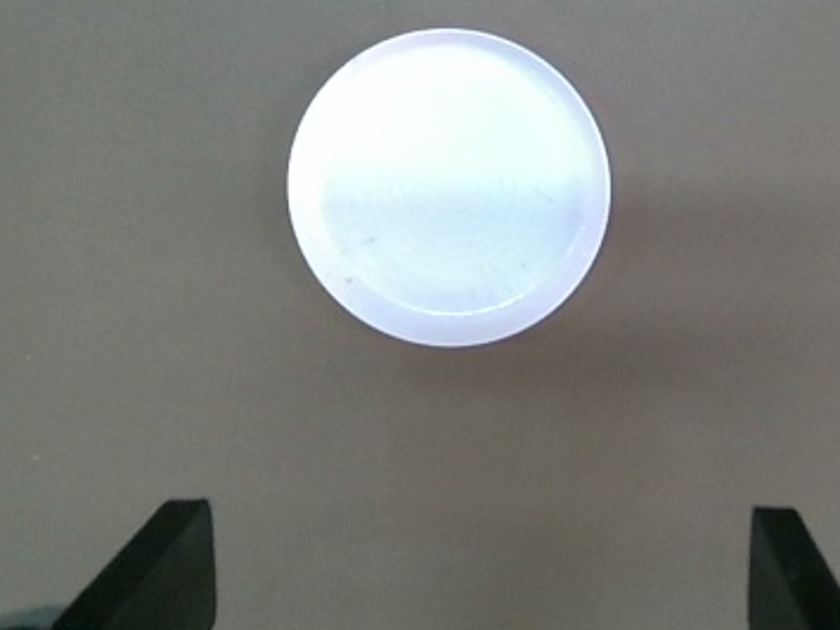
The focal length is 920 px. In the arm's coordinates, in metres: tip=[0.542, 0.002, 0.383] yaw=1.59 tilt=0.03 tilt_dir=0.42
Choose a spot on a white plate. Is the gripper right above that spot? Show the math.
White plate: at (446, 169)
Where the gripper would land: (518, 207)
Error right in the image ~ -0.042 m
Error up in the image ~ 0.023 m
Image right, in the arm's axes = (cos(yaw), sin(yaw)) = (cos(1.59), sin(1.59)) = (-0.019, 1.000)
Image up, in the arm's axes = (-sin(yaw), cos(yaw)) = (-1.000, -0.019)
Move = error right * image right + error up * image up = -0.042 * (-0.019, 1.000) + 0.023 * (-1.000, -0.019) = (-0.022, -0.042) m
Goal = tip + move = (0.542, 0.002) + (-0.022, -0.042) = (0.520, -0.040) m
Distance to move = sqrt((-0.022)**2 + (-0.042)**2) = 0.047 m
Lined up (within 0.02 m)? 0.047 >= 0.02, so no
